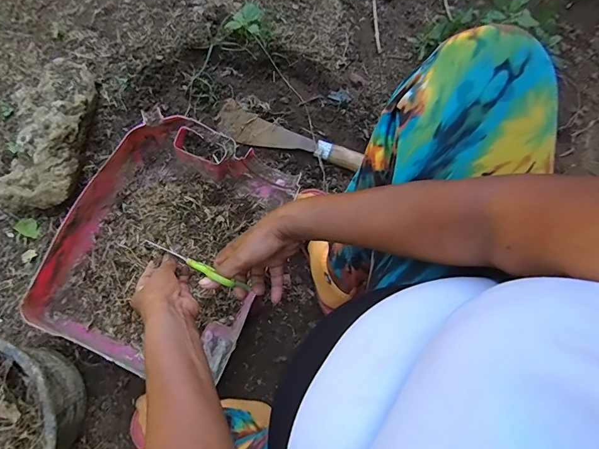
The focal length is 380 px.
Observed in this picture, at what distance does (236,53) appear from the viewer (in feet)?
2.61

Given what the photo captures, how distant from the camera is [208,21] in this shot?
0.81 meters

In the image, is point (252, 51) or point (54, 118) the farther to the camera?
point (252, 51)

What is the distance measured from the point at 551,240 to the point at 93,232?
0.70m

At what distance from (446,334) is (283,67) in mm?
717

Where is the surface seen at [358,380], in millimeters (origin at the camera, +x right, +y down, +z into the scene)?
(45, 121, 298)

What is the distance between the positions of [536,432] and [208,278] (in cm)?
34.9

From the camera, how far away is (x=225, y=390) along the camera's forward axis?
676 millimetres

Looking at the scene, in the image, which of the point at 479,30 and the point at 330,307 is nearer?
the point at 479,30

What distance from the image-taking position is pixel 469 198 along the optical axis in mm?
325

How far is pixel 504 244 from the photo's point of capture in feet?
1.02

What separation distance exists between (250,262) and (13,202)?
1.685 feet

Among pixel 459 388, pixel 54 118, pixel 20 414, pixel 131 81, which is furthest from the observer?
pixel 131 81

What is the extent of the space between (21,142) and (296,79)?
559mm

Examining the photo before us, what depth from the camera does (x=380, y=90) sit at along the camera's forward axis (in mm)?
844

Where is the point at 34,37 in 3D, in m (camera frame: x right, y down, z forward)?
(-0.595, -0.421, 0.813)

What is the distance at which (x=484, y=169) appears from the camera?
385 millimetres

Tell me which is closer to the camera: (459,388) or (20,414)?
(459,388)

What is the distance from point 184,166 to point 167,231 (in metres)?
0.14

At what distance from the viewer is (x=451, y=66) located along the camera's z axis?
38.3 centimetres

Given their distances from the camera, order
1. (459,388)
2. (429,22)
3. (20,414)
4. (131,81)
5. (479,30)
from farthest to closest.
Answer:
(429,22) > (131,81) > (20,414) > (479,30) > (459,388)

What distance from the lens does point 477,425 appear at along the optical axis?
0.649 feet

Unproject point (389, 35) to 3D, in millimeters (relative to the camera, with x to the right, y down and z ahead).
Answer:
(204, -433, 880)
